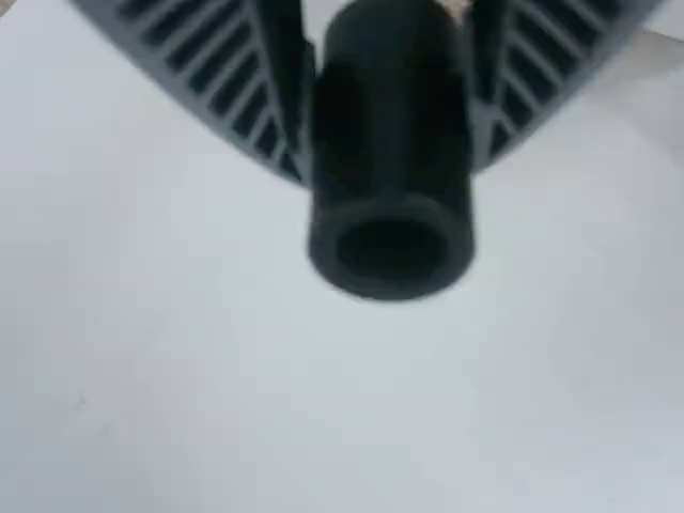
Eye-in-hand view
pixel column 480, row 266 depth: 250 mm
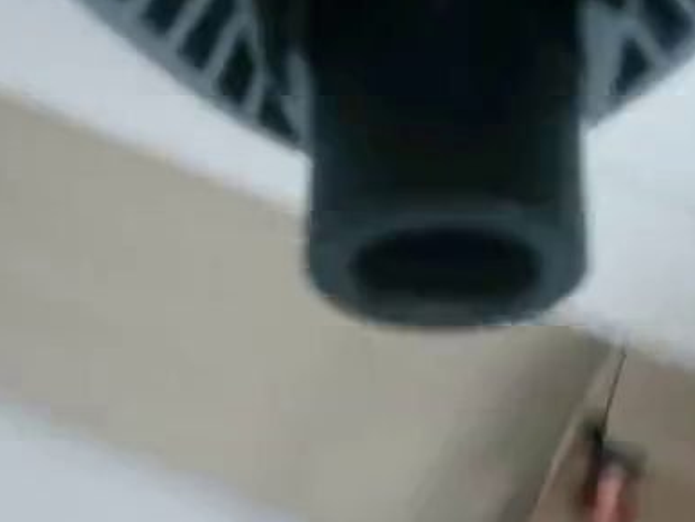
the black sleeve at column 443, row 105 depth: 76 mm
